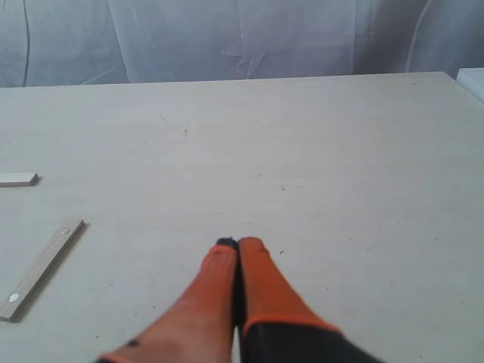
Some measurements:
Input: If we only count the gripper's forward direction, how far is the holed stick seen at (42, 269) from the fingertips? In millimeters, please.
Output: 182 mm
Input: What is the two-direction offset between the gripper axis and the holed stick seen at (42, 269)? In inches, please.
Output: left by 7 in / down by 5 in
